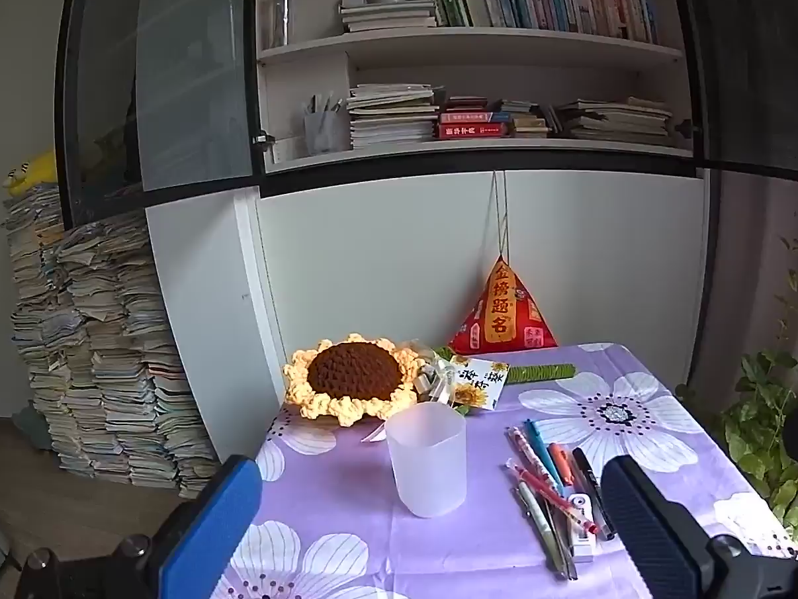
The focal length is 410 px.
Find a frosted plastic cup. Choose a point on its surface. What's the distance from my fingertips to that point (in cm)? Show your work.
Where the fingertips would meet: pixel (435, 448), depth ≈ 13.1 cm
Frosted plastic cup: pixel (443, 482), depth ≈ 36.9 cm
Ahead = object depth - fingertip depth = 36.9 - 13.1 = 23.8 cm
Right of the fingertips ≈ 0.6 cm
Down from the fingertips ≈ 9.8 cm
Total distance = √(ahead² + right² + down²) = √(23.8² + 0.6² + 9.8²) = 25.7 cm
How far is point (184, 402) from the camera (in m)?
0.979
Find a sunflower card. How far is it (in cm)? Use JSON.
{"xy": [476, 378], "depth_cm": 57.9}
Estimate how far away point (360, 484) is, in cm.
43.4
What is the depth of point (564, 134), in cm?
89.3
